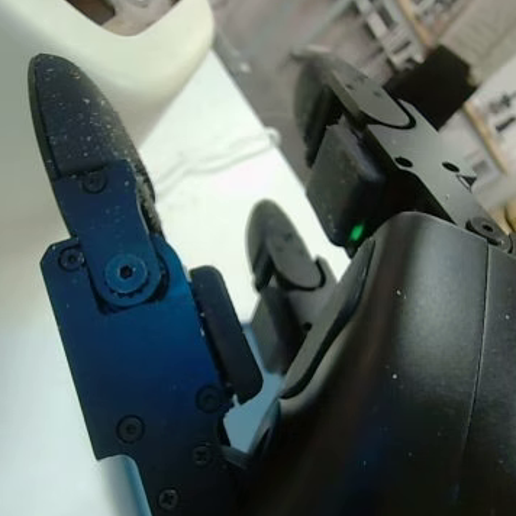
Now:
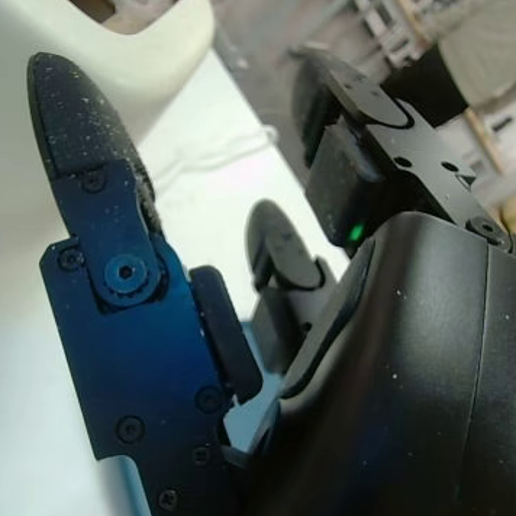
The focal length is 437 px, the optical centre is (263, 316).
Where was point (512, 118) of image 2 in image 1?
[515, 117]
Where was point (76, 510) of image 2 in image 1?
[80, 512]
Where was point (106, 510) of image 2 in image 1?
[111, 512]
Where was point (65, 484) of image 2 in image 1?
[70, 486]
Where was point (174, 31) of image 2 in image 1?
[173, 32]
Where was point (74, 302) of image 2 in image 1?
on the gripper
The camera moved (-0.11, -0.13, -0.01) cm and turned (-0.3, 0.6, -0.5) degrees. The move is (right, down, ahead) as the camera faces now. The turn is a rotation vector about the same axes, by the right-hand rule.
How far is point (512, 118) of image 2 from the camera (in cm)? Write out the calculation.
In image 1: (515, 117)
Lens distortion: small
Corrected for the turn = (515, 117) rotated by (0.3, -0.6, 0.5) degrees = (511, 118)
Parallax in x = 511 - 512 = -1 px, too small to triangulate
Depth by eye ≈ 256.8 cm
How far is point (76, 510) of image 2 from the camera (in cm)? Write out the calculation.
In image 1: (80, 512)
Lens distortion: small
Corrected for the turn = (80, 512) rotated by (0.3, -0.6, 0.5) degrees = (73, 509)
Parallax in x = 73 - 76 = -3 px, too small to triangulate
Depth by eye ≈ 22.3 cm
